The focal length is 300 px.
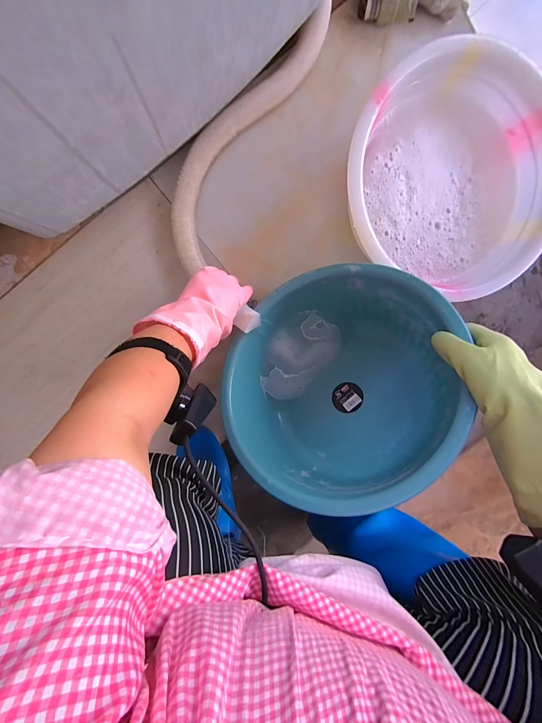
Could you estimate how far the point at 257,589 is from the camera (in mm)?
270

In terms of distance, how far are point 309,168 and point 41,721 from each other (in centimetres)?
64.4

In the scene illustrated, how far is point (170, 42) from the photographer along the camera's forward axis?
0.919ft

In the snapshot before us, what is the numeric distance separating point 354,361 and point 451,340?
22.5 cm

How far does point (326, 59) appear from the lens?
1.692 ft

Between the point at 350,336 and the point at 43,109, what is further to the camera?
the point at 350,336

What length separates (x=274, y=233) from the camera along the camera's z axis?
556 millimetres

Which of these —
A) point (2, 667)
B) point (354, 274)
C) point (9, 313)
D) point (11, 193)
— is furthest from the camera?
point (9, 313)

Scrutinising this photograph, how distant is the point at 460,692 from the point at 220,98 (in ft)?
2.244

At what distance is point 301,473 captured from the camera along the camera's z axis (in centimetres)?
45.6

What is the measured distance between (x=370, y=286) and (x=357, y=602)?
15.17 inches

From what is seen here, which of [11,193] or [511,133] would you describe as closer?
[11,193]

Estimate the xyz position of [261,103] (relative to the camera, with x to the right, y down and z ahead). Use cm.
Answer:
(-1.5, -41.8, 48.7)

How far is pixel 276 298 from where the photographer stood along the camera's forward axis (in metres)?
0.496

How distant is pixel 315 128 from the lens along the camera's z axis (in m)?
0.523

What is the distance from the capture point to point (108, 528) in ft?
0.517

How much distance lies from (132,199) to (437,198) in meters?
0.508

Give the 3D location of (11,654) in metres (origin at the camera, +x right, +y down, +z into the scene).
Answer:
(-0.100, 0.113, 0.116)

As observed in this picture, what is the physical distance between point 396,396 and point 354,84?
0.540m

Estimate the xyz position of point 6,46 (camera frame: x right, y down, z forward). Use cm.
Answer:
(-17.5, -20.9, 20.0)

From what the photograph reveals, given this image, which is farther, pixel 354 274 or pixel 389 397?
pixel 389 397

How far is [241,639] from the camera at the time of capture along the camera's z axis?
0.667 ft

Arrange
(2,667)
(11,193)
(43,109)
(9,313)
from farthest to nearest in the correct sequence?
1. (9,313)
2. (11,193)
3. (43,109)
4. (2,667)
